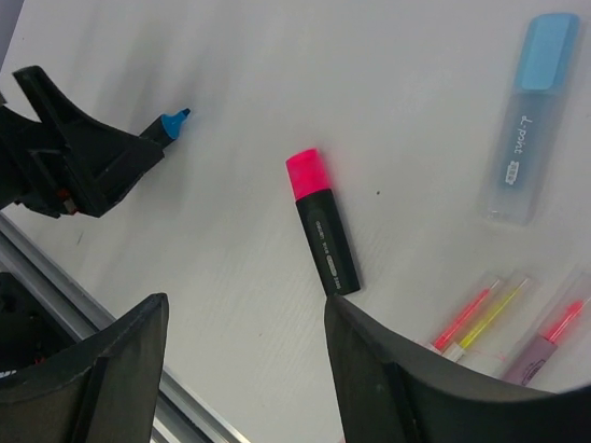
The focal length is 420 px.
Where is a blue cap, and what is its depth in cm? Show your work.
Position in the image: (551, 35)
Opposite edges: (537, 90), (558, 13)
Size in the image = sqrt((558 - 537)**2 + (90 - 13)**2) = 80 px
True size ~ 4.2 cm
Depth = focal length * true size / size in the image = 420 * 4.2 / 80 = 22.1 cm
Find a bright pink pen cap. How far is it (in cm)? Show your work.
Position in the image: (307, 174)
Opposite edges: (300, 153), (313, 192)
Size in the image = sqrt((313 - 300)**2 + (192 - 153)**2) = 41 px
True size ~ 3.0 cm
Depth = focal length * true size / size in the image = 420 * 3.0 / 41 = 30.7 cm
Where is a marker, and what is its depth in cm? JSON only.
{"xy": [520, 287], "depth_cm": 23.6}
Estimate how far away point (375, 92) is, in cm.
29.0
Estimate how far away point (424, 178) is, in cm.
26.9
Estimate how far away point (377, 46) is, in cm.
29.2
